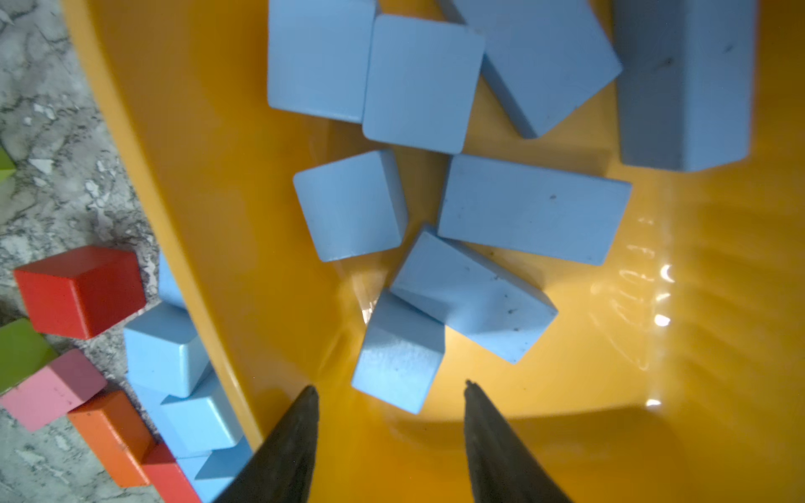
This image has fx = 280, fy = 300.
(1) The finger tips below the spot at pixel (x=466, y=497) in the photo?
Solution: No.
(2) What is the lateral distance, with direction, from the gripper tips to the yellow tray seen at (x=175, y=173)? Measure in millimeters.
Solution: 51 millimeters left to line up with the yellow tray seen at (x=175, y=173).
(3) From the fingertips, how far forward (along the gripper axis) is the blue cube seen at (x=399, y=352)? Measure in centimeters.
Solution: 1.5 centimeters along the approach axis.
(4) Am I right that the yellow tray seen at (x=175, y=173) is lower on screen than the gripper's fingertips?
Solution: No.
